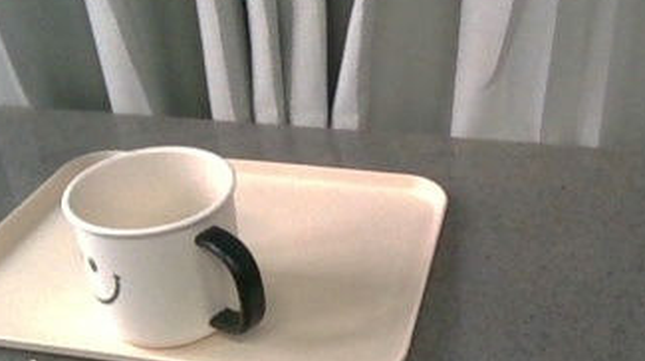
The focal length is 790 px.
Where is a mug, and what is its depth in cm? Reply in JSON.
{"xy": [175, 278], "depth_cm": 43.2}
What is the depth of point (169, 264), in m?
0.43
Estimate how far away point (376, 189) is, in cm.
61.7
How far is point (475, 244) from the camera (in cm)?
55.8
